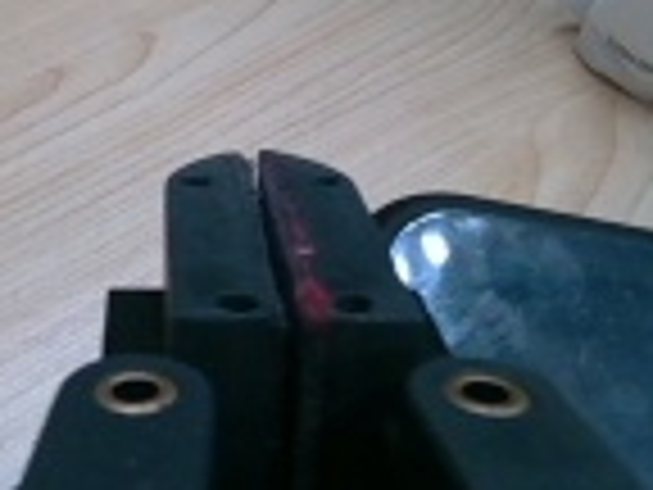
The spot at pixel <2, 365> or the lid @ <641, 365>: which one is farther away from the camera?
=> the spot at pixel <2, 365>
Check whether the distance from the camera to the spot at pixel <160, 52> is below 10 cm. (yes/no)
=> no
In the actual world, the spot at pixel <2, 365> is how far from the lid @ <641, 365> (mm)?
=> 139 mm
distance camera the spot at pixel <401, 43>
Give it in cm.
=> 32.1 cm
